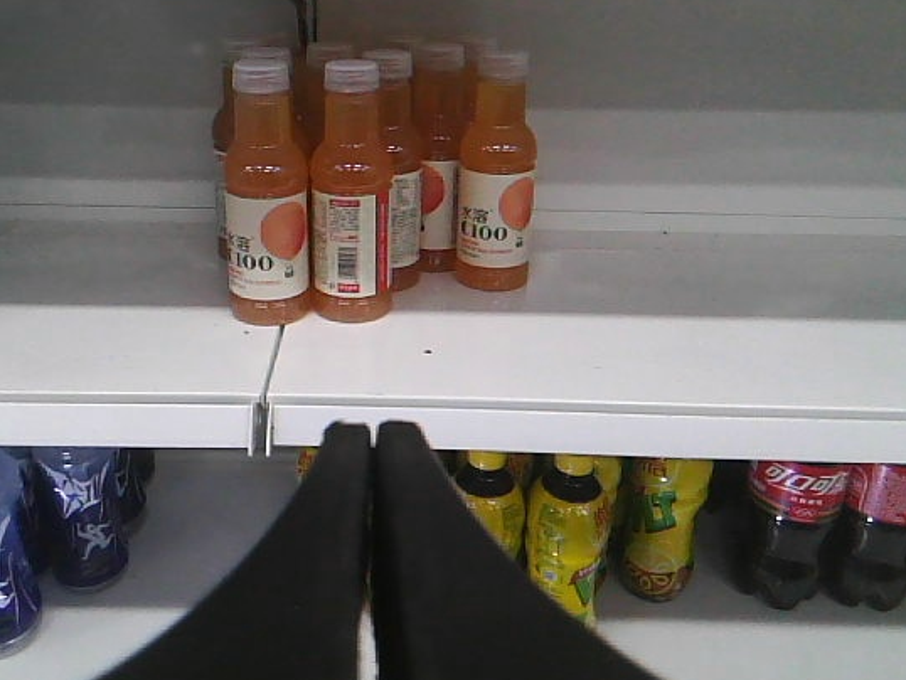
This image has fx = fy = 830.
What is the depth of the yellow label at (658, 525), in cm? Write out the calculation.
Physical size ≈ 5.8 cm
Edge pixels: (628, 519), (692, 532)
Size in pixels = sqrt((692 - 628)^2 + (532 - 519)^2) = 65 px
Depth = focal length * physical size / size in pixels = 830 * 5.8 / 65 = 74.1 cm
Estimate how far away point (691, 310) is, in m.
0.685
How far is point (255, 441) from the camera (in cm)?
55.3
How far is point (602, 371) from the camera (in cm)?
59.1
